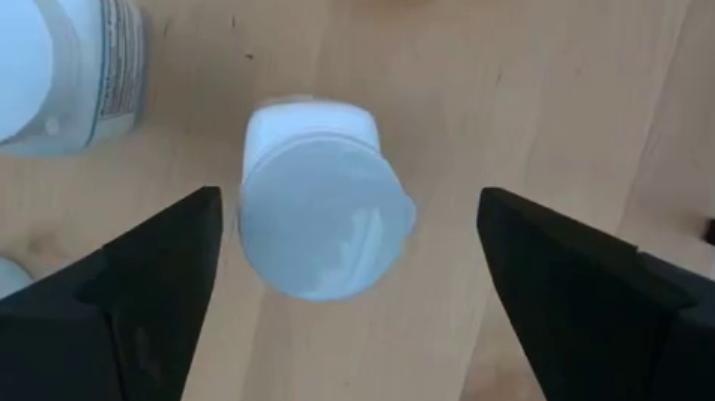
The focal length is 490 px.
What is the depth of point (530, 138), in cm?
20.0
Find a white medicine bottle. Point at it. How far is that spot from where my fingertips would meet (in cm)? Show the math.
Where the fingertips would meet: at (348, 224), depth ~ 10.9 cm
White medicine bottle: at (317, 217), depth ~ 10.7 cm
Ahead = object depth - fingertip depth = 10.7 - 10.9 = -0.2 cm
Right of the fingertips ~ -0.7 cm
Down from the fingertips ~ -0.2 cm
Straight-line distance = sqrt(ahead**2 + right**2 + down**2) = sqrt((-0.2)**2 + (-0.7)**2 + (-0.2)**2) = 0.8 cm
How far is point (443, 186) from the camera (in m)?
0.198
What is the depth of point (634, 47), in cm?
19.9
